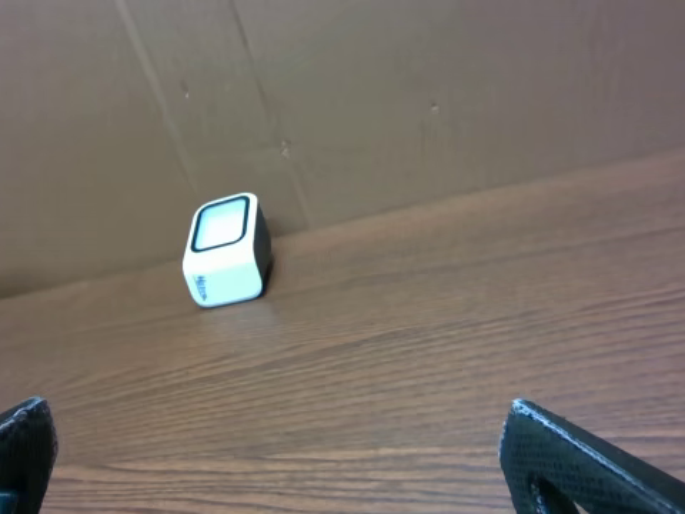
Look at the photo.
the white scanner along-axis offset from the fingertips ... 405 mm
